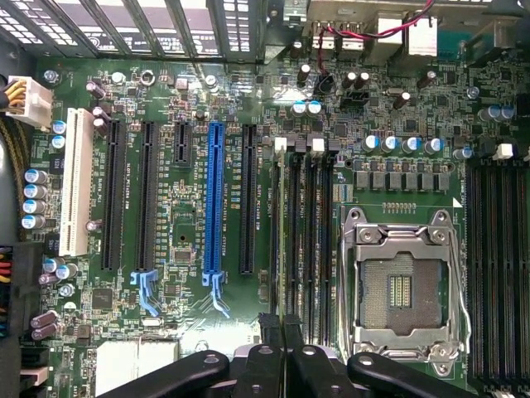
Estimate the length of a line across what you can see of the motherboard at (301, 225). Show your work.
Real size ≈ 26.9 cm
Edges: (38, 228), (468, 224)
Size in the image = sqrt((468 - 38)^2 + (228 - 224)^2) = 430 px
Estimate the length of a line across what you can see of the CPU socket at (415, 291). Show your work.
Real size ≈ 7.8 cm
Edges: (338, 290), (463, 293)
Size in the image = sqrt((463 - 338)^2 + (293 - 290)^2) = 125 px
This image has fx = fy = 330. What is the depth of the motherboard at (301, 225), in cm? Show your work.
Distance from the camera = focal length * real size / size in the image = 330 * 26.9 / 430 = 20.6 cm
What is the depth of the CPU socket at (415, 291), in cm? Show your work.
Distance from the camera = focal length * real size / size in the image = 330 * 7.8 / 125 = 20.6 cm
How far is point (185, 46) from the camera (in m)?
0.19
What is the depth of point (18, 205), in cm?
19.5
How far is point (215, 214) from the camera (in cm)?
19.6
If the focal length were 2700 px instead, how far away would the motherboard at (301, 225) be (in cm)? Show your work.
Distance from the camera = focal length * real size / size in the image = 2700 * 26.9 / 430 = 168.9 cm
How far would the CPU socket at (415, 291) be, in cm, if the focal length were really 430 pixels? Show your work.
Distance from the camera = focal length * real size / size in the image = 430 * 7.8 / 125 = 26.8 cm
